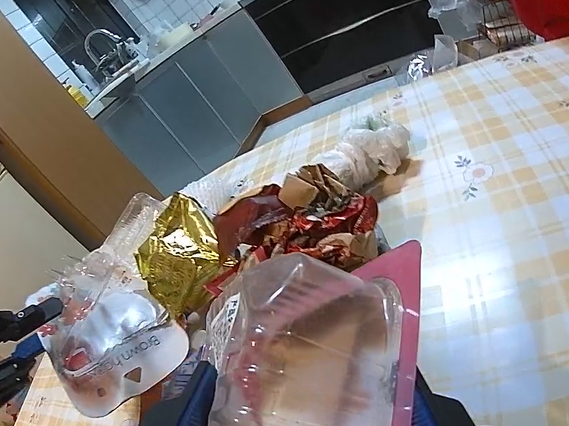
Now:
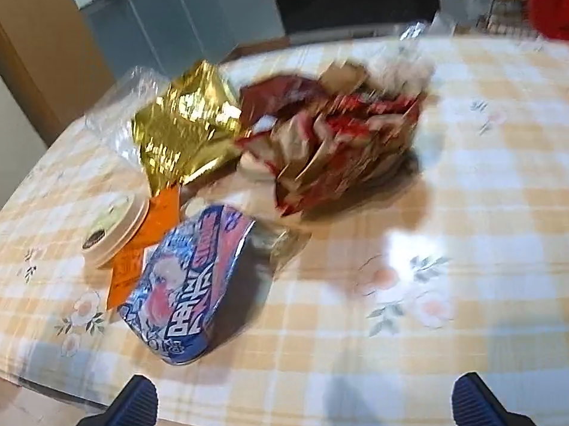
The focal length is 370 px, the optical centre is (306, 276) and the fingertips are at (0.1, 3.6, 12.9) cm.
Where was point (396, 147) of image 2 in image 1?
[357, 261]
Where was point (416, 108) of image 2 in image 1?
[374, 206]
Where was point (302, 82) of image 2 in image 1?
[258, 207]
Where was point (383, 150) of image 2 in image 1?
[345, 266]
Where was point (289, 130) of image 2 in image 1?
[250, 265]
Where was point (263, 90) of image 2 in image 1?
[230, 219]
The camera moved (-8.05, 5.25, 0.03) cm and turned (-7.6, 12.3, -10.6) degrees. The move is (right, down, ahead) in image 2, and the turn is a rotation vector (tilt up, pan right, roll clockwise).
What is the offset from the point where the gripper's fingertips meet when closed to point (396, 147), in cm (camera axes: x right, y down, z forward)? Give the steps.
In image 1: (357, 261)
Lens distortion: small
Corrected for the turn = (357, 261) rotated by (7.6, -12.3, 10.6) degrees = (284, 214)
Shift in x = 284 − 396 = -112 px
Pixels from centre = 284 − 306 = -22 px
Depth = (focal length × move right − pixels from centre × move ahead) / shift = (370 × (-8.05) − (-22) × 0.03) / (-112) = (-2978.5 − (-0.66)) / (-112) = -2977.84 / (-112) = 26.6 cm
Right of the camera ≈ 6.9 cm
Down from the camera ≈ -9.9 cm
Offset = (right, down, depth) − fingertips = (6.9, -9.9, 26.6) − (0.1, 3.6, 12.9) = (6.8, -13.5, 13.7) cm
Between the fingers? no
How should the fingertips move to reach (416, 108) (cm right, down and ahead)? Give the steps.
In image 1: (374, 206)
Lens distortion: too large to triangulate
Depth by eye ≈ 25.5 cm
Right of the camera ≈ 8.5 cm
Down from the camera ≈ -12.9 cm
Offset = (right, down, depth) − fingertips = (8.5, -12.9, 25.5) − (0.1, 3.6, 12.9) = (8.4, -16.5, 12.6) cm
Between the fingers? no
